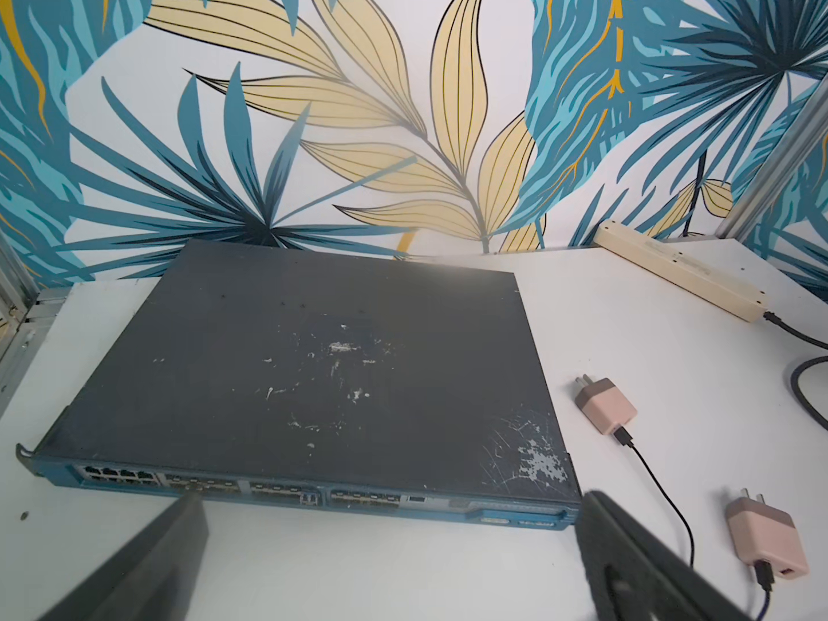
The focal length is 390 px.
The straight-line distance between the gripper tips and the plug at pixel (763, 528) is 0.427m.
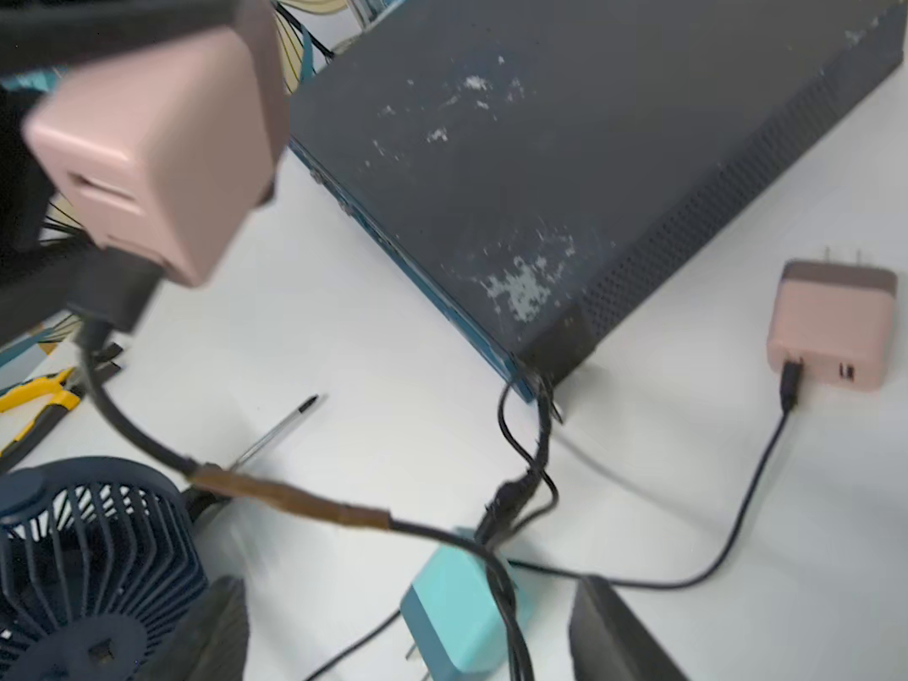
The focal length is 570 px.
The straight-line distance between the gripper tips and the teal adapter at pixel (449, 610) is 0.167m.
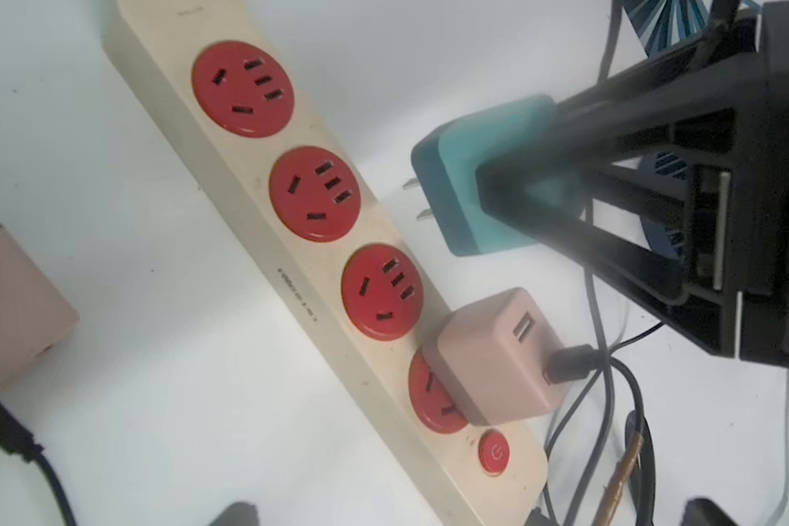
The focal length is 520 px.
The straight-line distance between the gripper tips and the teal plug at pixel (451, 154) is 0.099m.
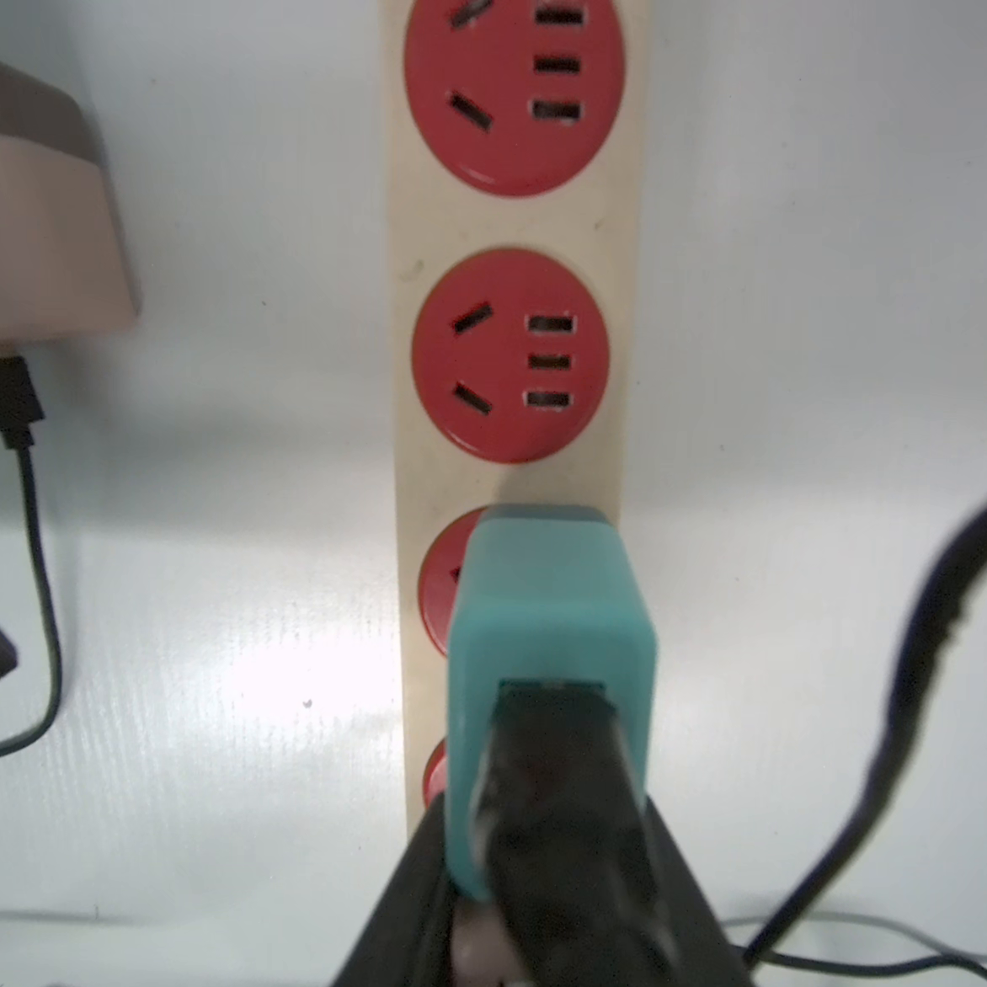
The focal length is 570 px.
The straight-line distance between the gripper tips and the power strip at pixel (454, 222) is 0.098m.
